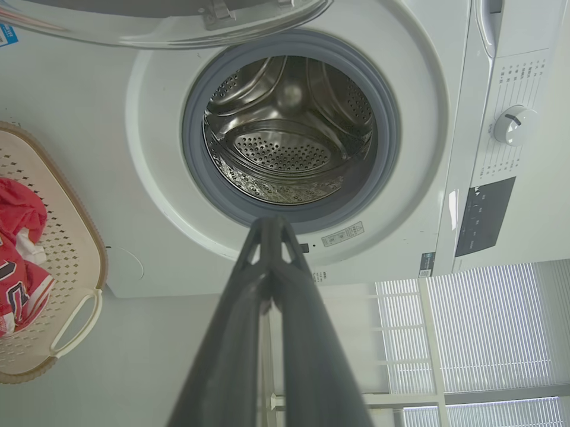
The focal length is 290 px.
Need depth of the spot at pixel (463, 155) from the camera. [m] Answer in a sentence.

The distance from the camera to the spot at pixel (463, 155) is 0.446 m.

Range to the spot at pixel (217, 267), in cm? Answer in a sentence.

From the lens, the spot at pixel (217, 267) is about 59.9 cm away.

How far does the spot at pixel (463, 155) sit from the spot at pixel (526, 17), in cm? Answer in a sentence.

A string stretched from the spot at pixel (526, 17) to the spot at pixel (463, 155) would measure 18.8 cm.

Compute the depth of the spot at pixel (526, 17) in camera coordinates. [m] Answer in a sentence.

The camera sees the spot at pixel (526, 17) at a depth of 0.344 m.

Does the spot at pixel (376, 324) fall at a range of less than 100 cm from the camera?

no

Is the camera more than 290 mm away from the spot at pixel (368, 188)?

yes

